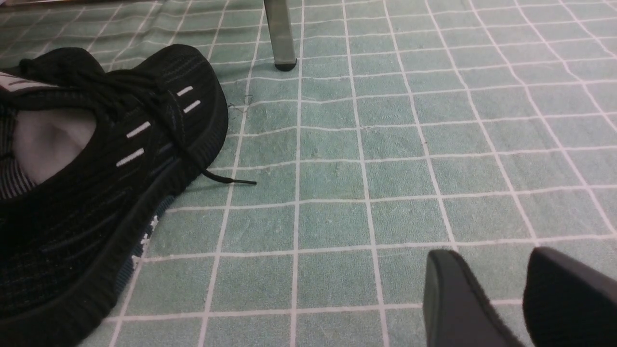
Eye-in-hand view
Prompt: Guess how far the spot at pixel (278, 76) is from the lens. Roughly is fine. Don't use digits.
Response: Four hundred fifty-four millimetres.

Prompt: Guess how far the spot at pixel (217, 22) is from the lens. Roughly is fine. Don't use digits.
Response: Five hundred seventy-four millimetres.

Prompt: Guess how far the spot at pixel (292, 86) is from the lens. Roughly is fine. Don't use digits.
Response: Four hundred thirty-eight millimetres.

